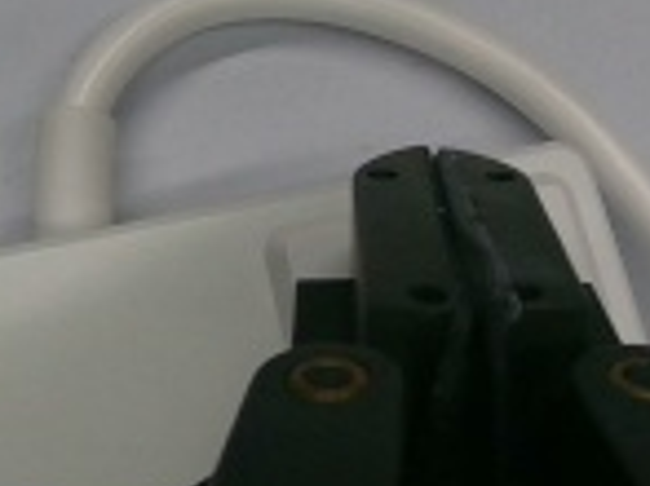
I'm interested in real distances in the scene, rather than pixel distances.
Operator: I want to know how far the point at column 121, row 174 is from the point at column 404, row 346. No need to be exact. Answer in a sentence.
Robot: From the point at column 121, row 174 to the point at column 404, row 346 it is 3 inches.
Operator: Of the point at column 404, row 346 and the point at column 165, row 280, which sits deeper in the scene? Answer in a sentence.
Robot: Of the point at column 404, row 346 and the point at column 165, row 280, the one farther from the camera is the point at column 165, row 280.
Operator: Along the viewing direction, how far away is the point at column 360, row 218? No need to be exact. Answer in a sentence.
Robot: Measured from the camera, the point at column 360, row 218 is 4 inches away.
